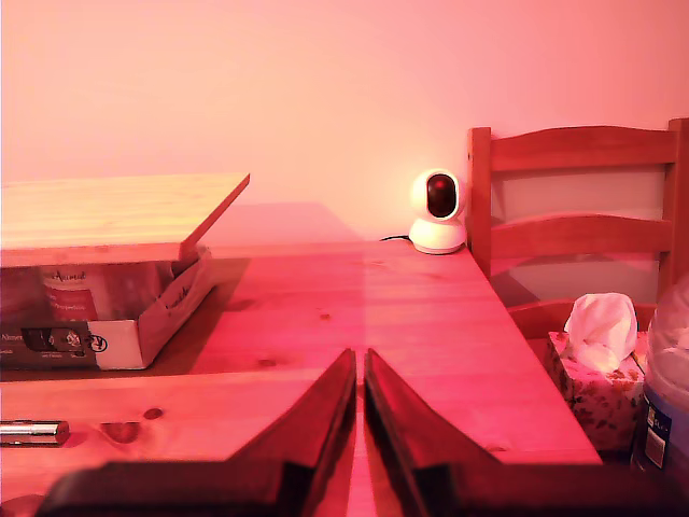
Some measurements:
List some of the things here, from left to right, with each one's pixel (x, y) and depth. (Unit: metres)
1. silver metal cylinder: [17, 432], 0.387 m
2. cardboard box: [109, 345], 0.473 m
3. wooden board: [145, 218], 0.488 m
4. wooden board: [272, 323], 0.567 m
5. white security camera: [437, 196], 0.746 m
6. wooden board: [479, 139], 0.772 m
7. wooden board: [535, 320], 0.752 m
8. wooden chair: [539, 152], 0.792 m
9. wooden board: [565, 234], 0.811 m
10. wooden board: [590, 145], 0.789 m

